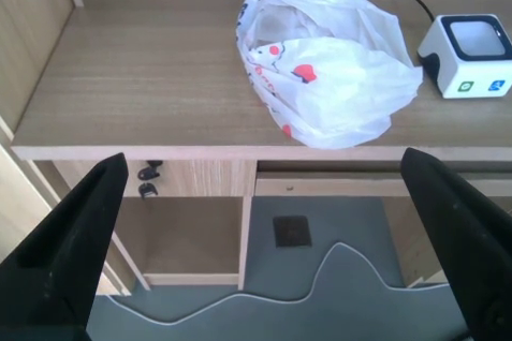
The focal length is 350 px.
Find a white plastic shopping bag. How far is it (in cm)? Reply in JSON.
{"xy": [335, 76], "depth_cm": 37.3}
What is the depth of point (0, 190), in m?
0.526
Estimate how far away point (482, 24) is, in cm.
50.4
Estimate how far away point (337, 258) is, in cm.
107.0
